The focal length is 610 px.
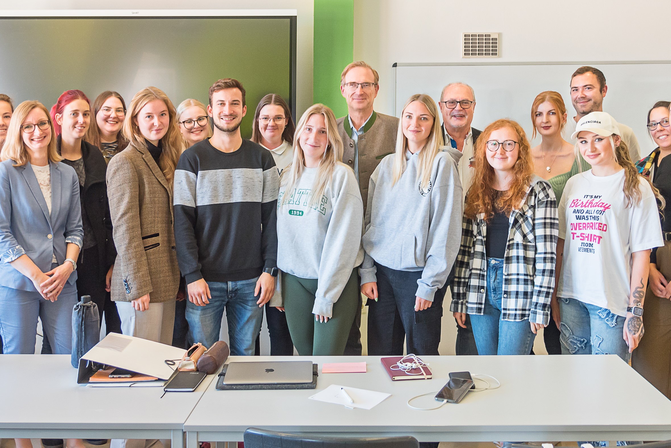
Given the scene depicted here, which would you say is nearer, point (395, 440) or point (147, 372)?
point (395, 440)

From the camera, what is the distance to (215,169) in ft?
8.53

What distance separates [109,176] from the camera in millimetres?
2583

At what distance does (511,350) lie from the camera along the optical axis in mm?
2484

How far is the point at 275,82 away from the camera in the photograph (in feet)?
13.3

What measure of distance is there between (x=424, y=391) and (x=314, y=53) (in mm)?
2896

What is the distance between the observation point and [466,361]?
2046 millimetres

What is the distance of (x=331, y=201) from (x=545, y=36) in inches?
101

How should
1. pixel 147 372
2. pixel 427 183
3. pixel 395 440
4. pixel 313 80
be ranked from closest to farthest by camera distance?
pixel 395 440 < pixel 147 372 < pixel 427 183 < pixel 313 80

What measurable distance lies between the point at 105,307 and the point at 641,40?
387 cm

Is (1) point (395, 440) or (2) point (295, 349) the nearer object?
(1) point (395, 440)

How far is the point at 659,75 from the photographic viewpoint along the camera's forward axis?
4.22 metres

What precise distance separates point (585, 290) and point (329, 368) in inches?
43.7

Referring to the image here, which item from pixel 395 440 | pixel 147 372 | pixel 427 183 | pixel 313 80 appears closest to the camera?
pixel 395 440

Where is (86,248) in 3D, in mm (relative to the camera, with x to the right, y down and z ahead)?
(-1151, 111, 2818)

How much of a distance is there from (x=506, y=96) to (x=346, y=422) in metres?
3.26

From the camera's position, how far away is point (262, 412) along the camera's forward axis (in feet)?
5.28

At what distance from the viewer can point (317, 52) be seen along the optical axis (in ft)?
13.5

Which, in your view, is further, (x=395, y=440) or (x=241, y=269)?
(x=241, y=269)

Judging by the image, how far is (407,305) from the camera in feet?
8.58

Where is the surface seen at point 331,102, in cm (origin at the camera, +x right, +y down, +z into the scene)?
(-3, -83, 411)

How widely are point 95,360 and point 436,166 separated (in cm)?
147

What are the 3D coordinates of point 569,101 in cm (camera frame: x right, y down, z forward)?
(161, -84, 419)
